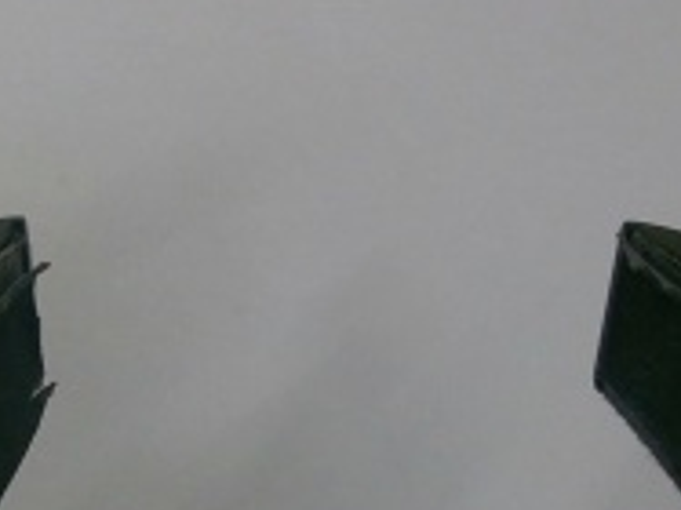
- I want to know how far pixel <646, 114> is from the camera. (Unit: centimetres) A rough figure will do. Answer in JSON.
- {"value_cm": 24}
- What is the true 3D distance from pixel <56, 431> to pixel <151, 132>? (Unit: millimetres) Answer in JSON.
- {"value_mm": 86}
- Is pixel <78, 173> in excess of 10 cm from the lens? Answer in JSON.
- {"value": true}
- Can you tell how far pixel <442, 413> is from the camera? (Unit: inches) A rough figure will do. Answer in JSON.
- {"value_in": 7}
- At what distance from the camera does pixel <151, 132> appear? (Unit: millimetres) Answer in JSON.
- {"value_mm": 206}
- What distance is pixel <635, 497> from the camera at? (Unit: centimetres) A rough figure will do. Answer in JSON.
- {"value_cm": 17}
